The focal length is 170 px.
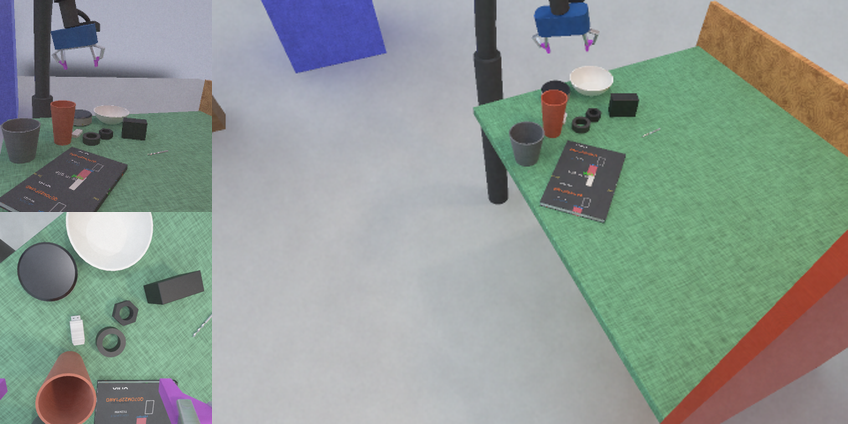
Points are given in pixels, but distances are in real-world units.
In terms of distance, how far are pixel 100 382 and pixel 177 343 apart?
0.546 ft

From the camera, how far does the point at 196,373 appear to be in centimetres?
35.6

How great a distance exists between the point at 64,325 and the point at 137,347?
0.14 metres

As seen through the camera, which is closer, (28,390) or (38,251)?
(38,251)

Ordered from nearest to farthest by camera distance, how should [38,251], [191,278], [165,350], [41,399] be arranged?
1. [41,399]
2. [38,251]
3. [191,278]
4. [165,350]

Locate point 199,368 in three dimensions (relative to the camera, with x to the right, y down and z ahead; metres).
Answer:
(0.191, 0.104, 0.356)

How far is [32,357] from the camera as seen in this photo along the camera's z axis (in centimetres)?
29.5

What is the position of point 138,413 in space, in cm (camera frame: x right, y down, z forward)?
(6.1, 18.1, 32.9)

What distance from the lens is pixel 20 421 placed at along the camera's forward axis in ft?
1.00

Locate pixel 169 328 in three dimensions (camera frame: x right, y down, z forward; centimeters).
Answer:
(12.2, 2.0, 33.3)

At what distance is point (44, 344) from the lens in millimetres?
296

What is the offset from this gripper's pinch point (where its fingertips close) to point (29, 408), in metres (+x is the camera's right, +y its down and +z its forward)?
(-0.120, 0.119, 0.203)

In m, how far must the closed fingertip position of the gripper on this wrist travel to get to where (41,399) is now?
0.13

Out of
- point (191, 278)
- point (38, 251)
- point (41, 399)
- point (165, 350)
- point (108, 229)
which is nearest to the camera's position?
point (41, 399)

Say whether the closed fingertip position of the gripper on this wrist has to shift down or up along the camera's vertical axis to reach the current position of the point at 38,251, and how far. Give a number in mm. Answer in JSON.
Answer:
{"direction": "up", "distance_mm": 132}

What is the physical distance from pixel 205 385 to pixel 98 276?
31.2 centimetres

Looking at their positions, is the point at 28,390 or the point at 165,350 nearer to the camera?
the point at 28,390

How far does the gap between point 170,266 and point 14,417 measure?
1.266ft

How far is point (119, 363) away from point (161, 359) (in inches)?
3.32

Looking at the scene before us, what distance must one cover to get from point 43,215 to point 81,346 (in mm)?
857

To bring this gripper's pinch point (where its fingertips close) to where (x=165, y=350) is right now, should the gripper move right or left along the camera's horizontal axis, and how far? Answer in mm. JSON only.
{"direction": "right", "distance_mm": 131}

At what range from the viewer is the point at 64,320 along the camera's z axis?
0.974ft

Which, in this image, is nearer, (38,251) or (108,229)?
(38,251)

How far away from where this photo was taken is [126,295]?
1.019 ft

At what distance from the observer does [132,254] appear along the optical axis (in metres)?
0.28

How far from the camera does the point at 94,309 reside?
0.30m

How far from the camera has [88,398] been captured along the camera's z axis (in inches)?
8.73
